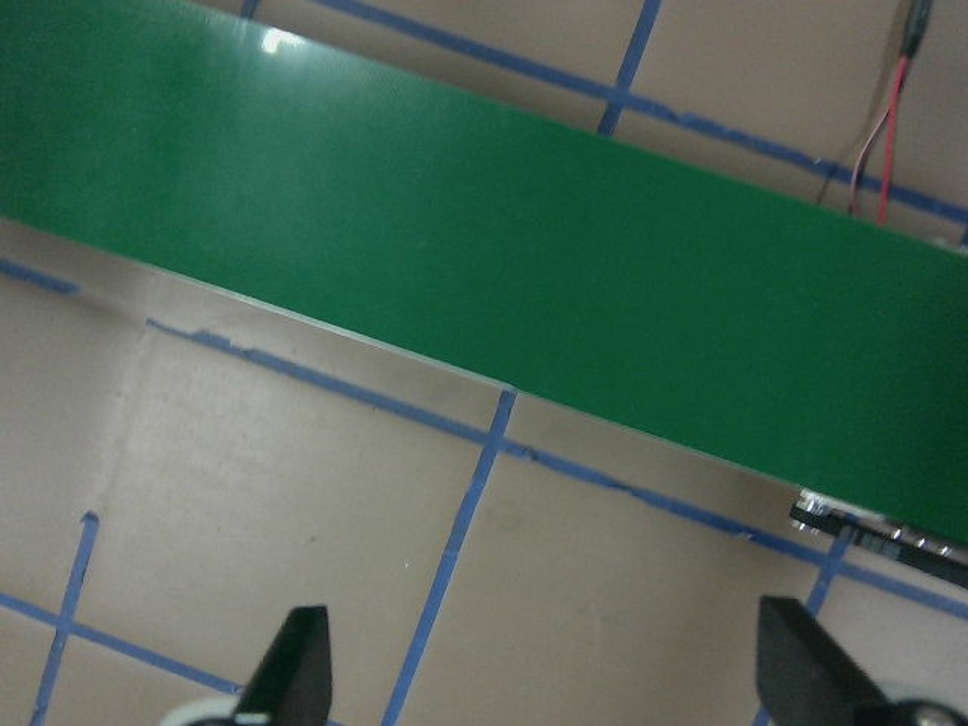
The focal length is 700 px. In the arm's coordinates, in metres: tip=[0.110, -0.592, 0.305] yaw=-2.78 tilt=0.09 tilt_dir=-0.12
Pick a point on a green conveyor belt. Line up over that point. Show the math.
Green conveyor belt: pixel (744, 324)
Where the gripper would land: (542, 426)
Offset right in the picture ≈ 0.109 m
Offset up in the picture ≈ 0.066 m
Picture right, in the arm's axes = (cos(yaw), sin(yaw)) = (cos(-2.78), sin(-2.78)) = (-0.935, -0.354)
Picture up, in the arm's axes = (-sin(yaw), cos(yaw)) = (0.354, -0.935)
Move = offset right × picture right + offset up × picture up = 0.109 × (-0.935, -0.354) + 0.066 × (0.354, -0.935) = (-0.079, -0.100) m
New position = tip + move = (0.110, -0.592) + (-0.079, -0.100) = (0.031, -0.692) m
Distance to move = √((-0.079)² + (-0.100)²) = 0.127 m
Lined up to begin with (within 0.02 m)? 0.127 ≥ 0.02, so no
